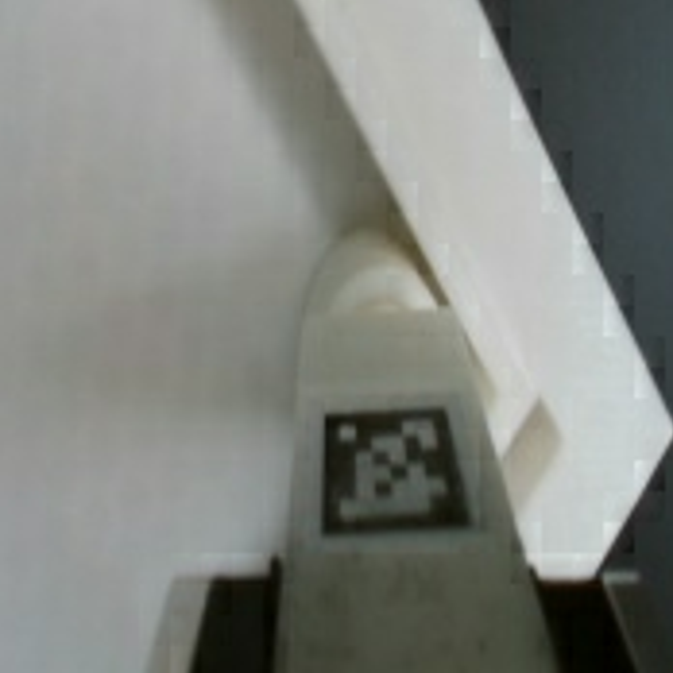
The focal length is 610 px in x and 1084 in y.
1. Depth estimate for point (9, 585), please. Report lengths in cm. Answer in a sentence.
As far as I can tell, point (9, 585) is 15.9cm from the camera.
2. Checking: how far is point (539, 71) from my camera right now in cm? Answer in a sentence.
The distance between the lens and point (539, 71) is 15.2cm.
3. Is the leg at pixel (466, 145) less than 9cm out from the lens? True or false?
false
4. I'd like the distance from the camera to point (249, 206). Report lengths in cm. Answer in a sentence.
The depth of point (249, 206) is 14.8cm.
